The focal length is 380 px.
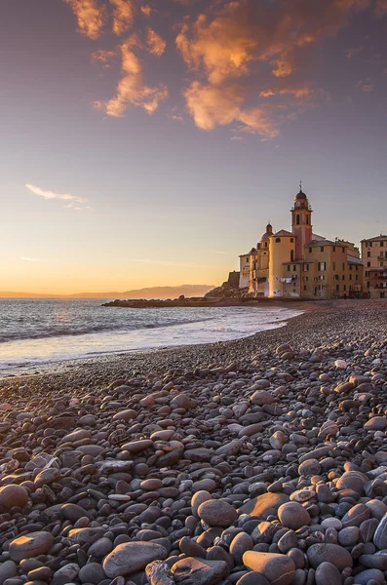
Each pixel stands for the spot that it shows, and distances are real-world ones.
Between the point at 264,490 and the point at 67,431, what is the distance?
8.15ft

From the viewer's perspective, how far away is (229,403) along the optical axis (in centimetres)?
518

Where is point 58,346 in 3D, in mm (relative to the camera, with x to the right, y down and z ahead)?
(-5401, 2172, 15414)

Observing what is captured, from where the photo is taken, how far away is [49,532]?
2.52 metres

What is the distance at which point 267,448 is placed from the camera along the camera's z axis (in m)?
3.68

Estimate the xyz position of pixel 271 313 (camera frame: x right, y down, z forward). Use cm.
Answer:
(816, 219, 4016)

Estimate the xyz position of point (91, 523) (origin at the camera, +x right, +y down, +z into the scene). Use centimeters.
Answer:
(-70, 158, 264)

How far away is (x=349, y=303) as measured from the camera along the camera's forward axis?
47.9m

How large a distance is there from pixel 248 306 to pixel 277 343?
53497 millimetres

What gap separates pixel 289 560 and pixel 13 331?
23.0 meters

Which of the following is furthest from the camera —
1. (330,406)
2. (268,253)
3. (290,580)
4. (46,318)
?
(268,253)

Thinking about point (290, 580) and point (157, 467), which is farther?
point (157, 467)

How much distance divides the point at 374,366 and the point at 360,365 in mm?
301

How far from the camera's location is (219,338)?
16.9 metres

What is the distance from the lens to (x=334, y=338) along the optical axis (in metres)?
11.1

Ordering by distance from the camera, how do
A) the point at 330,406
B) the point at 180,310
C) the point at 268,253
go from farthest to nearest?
the point at 268,253 → the point at 180,310 → the point at 330,406

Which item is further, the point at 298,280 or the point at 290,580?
the point at 298,280

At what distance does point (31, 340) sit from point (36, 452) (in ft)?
51.0

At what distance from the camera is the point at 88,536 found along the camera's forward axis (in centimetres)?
245

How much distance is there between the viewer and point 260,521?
242cm

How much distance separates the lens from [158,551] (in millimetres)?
2219

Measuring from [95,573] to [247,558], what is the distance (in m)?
0.85
